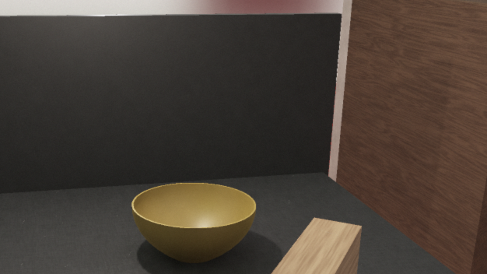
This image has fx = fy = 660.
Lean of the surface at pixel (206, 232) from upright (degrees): 4
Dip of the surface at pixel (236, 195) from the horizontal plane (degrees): 83
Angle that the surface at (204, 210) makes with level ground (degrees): 55
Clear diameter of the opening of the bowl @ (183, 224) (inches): 7
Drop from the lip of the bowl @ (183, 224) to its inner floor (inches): 3
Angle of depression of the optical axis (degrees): 15
